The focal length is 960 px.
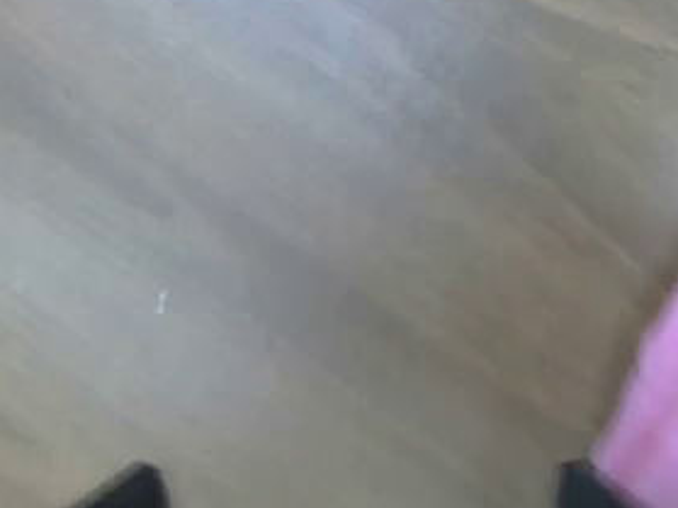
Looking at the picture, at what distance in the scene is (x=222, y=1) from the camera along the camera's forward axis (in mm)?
240

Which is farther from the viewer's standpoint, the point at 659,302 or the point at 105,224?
the point at 105,224

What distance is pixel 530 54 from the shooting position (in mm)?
224

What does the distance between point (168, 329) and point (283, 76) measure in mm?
69

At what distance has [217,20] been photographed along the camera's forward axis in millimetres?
240

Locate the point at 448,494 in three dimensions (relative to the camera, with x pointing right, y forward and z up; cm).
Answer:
(2.7, 23.2, -6.0)

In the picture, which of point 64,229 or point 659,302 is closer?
point 659,302

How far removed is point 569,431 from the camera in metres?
0.225

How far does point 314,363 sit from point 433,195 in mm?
51

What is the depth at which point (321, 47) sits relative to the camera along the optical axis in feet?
0.770

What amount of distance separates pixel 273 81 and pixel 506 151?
59 millimetres

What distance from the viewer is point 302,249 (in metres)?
0.238

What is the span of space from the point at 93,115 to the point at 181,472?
0.306ft

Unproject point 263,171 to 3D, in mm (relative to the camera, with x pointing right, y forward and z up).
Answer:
(-18, 239, 20)

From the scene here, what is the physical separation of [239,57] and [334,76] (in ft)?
0.079

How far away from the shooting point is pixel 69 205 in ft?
0.826

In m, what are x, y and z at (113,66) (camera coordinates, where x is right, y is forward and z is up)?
(-0.056, 0.247, 0.046)

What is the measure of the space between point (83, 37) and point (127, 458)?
107 mm

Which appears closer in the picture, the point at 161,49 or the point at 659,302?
the point at 659,302

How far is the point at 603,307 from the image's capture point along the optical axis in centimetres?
22.2

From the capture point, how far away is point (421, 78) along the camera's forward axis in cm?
23.0
